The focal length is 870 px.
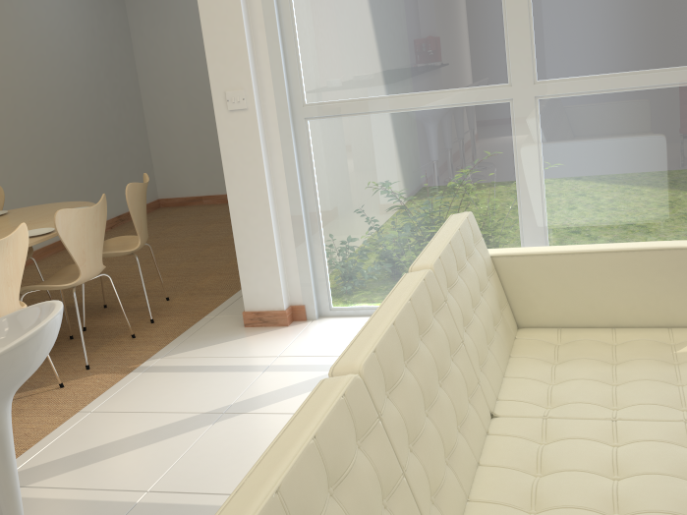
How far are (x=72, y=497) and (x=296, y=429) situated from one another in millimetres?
2162

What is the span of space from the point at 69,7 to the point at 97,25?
481mm

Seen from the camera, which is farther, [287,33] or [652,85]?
[287,33]

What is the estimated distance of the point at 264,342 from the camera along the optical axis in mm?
4934

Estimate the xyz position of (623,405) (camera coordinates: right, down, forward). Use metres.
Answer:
(0.85, 0.45, 2.62)

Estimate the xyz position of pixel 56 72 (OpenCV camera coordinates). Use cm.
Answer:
(-271, -175, 827)

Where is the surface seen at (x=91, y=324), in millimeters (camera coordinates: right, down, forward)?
(-1638, 438, 5727)

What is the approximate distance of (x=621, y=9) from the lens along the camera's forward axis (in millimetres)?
4328

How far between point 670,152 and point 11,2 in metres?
5.90

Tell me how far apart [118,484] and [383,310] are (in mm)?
1783

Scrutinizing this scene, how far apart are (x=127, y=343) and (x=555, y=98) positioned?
2.85 metres

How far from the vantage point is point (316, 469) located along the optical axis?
4.99ft

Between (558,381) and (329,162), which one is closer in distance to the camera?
(558,381)

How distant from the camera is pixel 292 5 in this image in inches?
189

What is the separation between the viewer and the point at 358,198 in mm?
5004

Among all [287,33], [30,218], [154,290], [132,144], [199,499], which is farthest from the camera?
[132,144]

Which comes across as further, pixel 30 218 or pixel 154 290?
pixel 154 290

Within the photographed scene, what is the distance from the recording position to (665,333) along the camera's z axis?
123 inches

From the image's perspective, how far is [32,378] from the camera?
485cm

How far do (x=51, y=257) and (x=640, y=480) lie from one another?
6.74m

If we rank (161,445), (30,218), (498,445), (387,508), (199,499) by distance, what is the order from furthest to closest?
1. (30,218)
2. (161,445)
3. (199,499)
4. (498,445)
5. (387,508)

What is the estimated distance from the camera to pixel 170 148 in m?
9.78

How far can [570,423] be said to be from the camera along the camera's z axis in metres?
2.52
